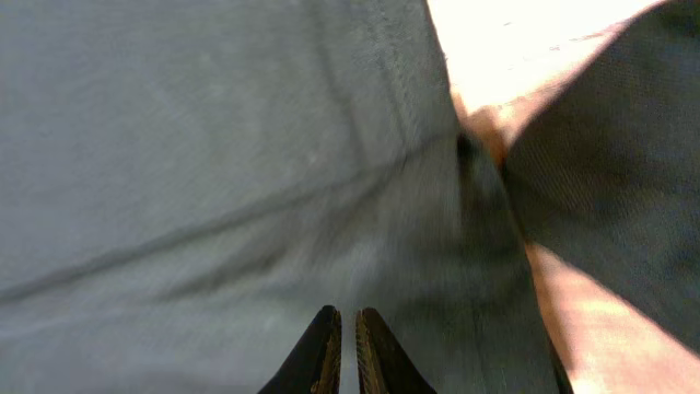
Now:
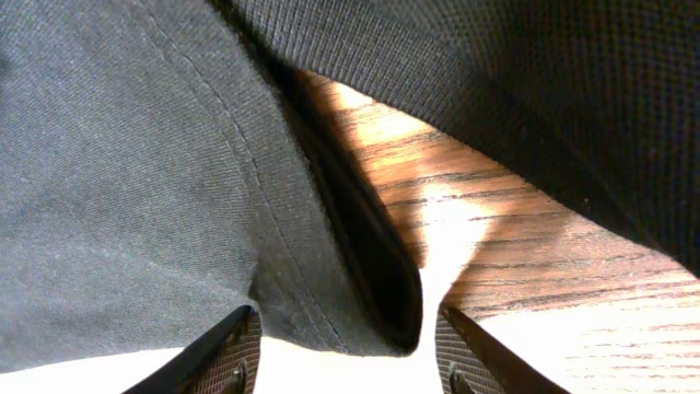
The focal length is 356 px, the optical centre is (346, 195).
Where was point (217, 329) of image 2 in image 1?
on the gripper
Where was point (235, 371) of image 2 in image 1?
on the gripper
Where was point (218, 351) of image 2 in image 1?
on the gripper
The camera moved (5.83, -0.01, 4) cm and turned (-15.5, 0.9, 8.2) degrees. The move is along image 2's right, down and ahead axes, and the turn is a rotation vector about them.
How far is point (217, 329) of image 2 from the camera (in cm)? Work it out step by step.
Same point in image 1: it moves with the camera, so can't triangulate
Depth ≈ 7.6 cm
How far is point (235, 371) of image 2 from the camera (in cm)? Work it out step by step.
Same point in image 1: it moves with the camera, so can't triangulate
Depth ≈ 7.8 cm
